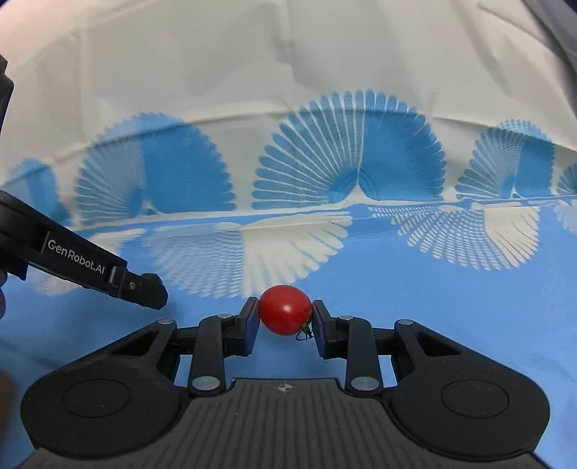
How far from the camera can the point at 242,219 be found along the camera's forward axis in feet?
1.158

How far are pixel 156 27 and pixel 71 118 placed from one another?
195 millimetres

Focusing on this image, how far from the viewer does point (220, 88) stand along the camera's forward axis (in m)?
0.294

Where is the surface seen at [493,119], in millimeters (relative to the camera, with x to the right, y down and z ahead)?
(309, -183, 282)

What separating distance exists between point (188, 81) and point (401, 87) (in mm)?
274

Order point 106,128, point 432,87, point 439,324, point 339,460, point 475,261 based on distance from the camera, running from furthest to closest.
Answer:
point 106,128 > point 432,87 > point 475,261 > point 439,324 > point 339,460

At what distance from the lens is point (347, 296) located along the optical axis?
23.8 cm

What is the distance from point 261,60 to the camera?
0.917ft

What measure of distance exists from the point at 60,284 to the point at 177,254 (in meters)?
0.206

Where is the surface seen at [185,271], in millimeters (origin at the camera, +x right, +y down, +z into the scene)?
(-113, 33, 287)

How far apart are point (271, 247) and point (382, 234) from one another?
0.128m

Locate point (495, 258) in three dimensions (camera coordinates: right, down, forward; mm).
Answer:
(239, 18, 240)

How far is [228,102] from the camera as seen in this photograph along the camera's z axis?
30.2 cm

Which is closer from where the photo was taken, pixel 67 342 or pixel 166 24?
pixel 67 342

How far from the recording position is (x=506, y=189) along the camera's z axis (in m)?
0.332

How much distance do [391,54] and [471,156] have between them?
182 mm

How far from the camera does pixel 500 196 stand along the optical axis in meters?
0.333

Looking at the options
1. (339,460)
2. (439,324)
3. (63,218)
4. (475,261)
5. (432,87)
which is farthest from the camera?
(63,218)

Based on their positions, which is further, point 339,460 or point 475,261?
point 475,261

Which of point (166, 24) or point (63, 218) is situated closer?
point (166, 24)

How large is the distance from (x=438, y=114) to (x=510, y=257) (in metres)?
0.205

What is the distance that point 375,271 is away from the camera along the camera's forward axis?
0.256m

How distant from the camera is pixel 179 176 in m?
0.340
